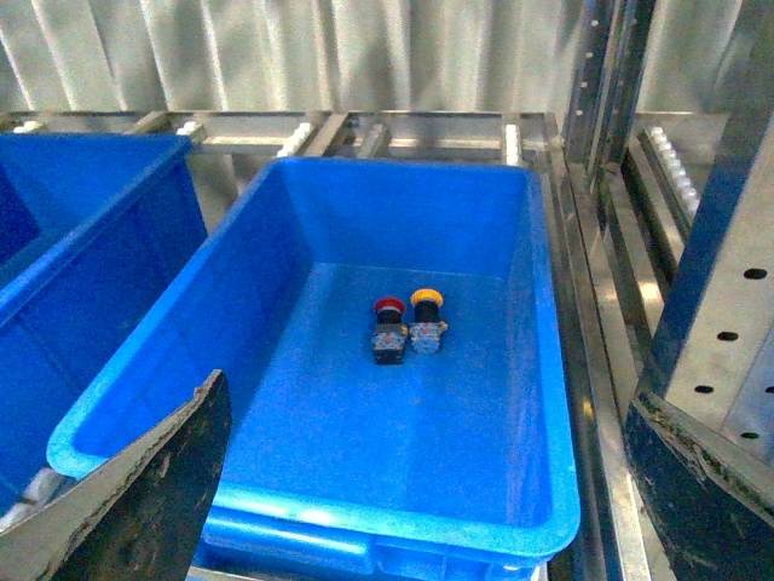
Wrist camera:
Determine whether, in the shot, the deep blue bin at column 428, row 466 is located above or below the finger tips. below
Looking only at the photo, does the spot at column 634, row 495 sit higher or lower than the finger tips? lower
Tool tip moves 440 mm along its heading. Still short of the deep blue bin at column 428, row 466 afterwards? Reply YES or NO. NO
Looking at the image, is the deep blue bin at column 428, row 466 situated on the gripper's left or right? right
